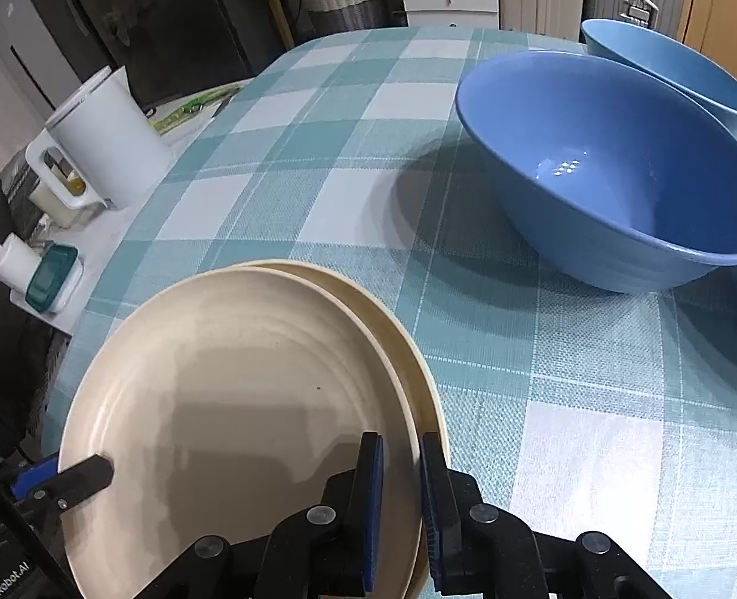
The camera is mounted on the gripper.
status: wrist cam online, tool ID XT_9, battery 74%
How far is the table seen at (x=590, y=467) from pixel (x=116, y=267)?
38.1 cm
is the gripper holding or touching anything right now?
Yes, its jaws are at the rim of a beige plate.
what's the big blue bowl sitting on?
It's on a table covered with a checkered cloth.
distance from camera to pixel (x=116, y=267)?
28.0 cm
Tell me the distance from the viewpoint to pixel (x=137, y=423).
16.2 cm
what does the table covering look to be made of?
Woven fabric, or something printed like it
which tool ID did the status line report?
The reported tool ID is XT_9.
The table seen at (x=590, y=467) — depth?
13.2 cm
